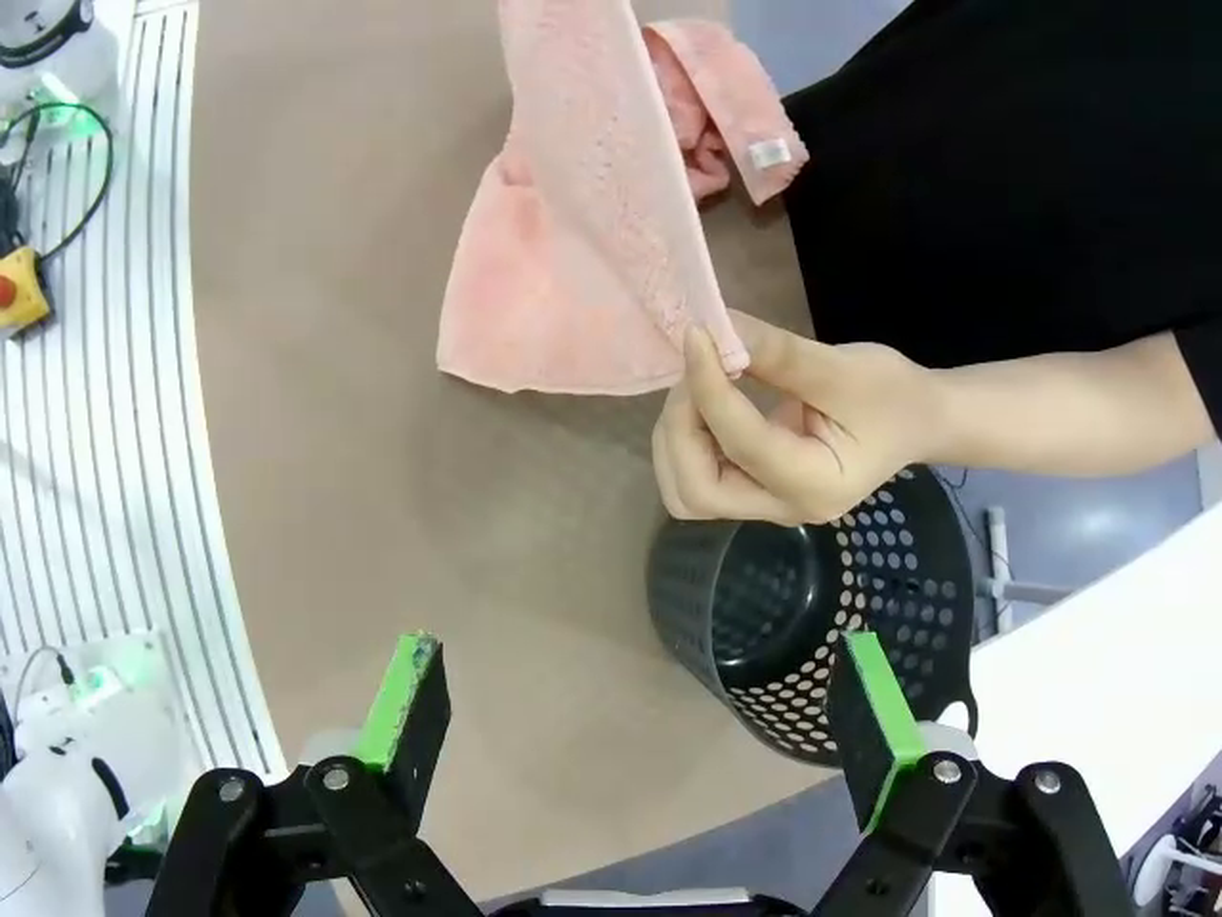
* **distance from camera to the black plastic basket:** 67.2 cm.
